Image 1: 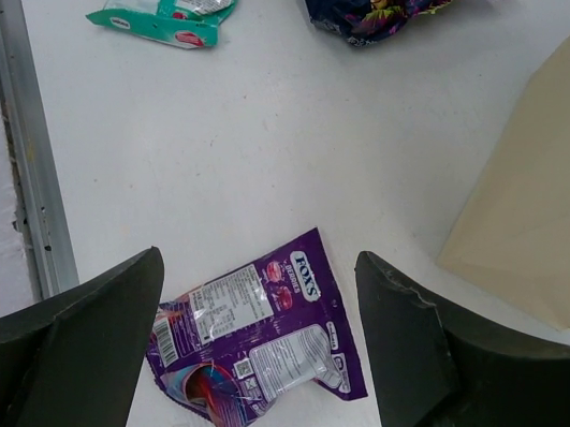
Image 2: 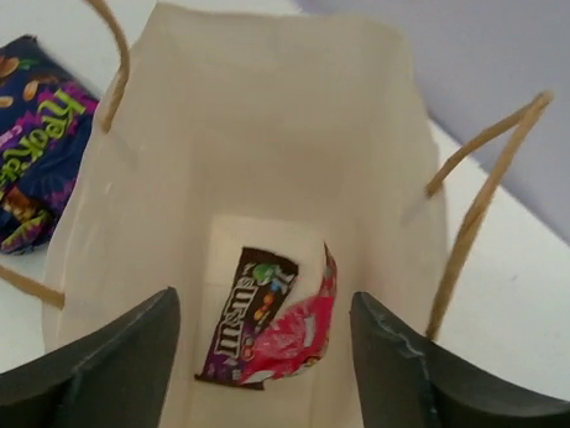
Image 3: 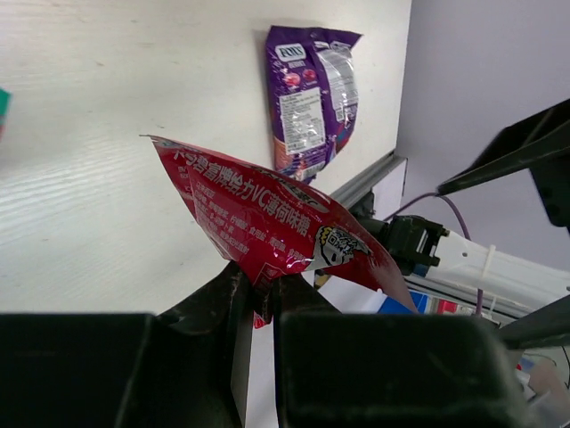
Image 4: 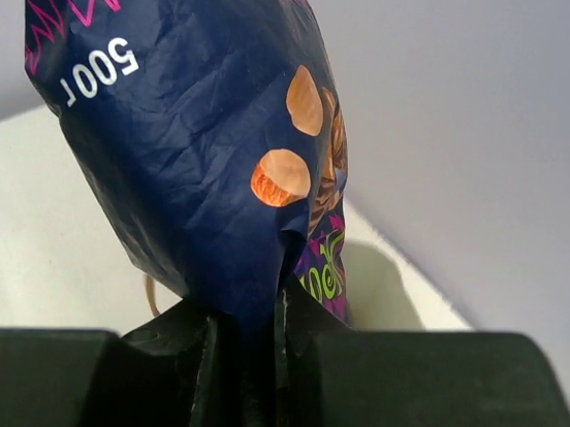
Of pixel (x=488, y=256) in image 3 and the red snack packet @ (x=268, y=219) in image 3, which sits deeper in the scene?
pixel (x=488, y=256) in image 3
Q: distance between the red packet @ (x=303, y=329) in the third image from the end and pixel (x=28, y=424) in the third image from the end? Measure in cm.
36.4
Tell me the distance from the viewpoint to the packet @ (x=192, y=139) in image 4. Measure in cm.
6.8
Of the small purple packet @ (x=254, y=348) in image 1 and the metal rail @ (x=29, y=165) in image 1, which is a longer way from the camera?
metal rail
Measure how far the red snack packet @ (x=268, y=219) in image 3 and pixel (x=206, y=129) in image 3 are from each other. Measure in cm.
20.6
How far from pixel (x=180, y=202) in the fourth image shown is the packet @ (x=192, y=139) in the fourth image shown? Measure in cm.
1.1
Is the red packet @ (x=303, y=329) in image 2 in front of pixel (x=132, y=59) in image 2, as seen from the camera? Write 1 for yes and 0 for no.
0
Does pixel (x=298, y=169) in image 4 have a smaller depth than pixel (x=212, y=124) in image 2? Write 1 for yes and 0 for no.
1
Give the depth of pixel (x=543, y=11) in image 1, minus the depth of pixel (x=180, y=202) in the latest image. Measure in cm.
34.3
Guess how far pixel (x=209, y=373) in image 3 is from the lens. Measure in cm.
6.2
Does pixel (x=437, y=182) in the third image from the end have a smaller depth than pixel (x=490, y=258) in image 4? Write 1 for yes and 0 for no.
1
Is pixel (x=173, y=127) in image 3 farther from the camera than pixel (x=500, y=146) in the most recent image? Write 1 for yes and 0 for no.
0
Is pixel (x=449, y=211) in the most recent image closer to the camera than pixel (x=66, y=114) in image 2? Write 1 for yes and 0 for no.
0
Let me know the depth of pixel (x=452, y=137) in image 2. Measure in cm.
51.5
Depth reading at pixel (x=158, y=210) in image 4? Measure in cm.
7.0
